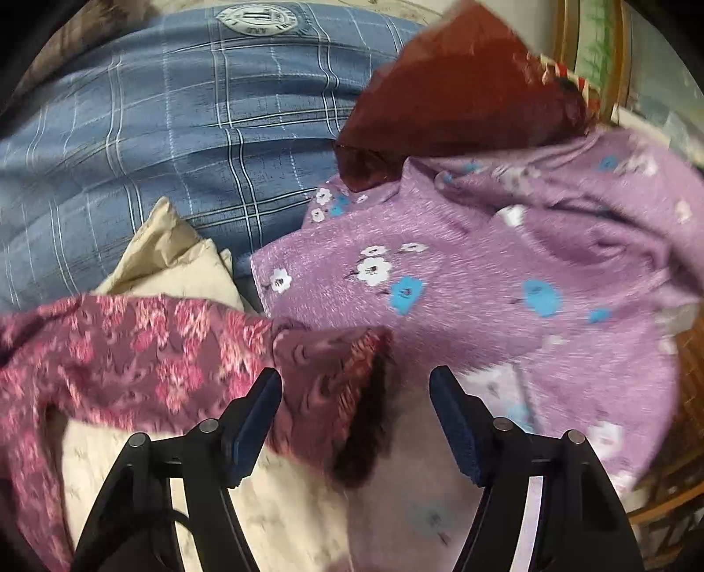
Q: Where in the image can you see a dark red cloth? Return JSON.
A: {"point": [453, 88]}
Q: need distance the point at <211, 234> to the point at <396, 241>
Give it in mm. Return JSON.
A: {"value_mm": 223}
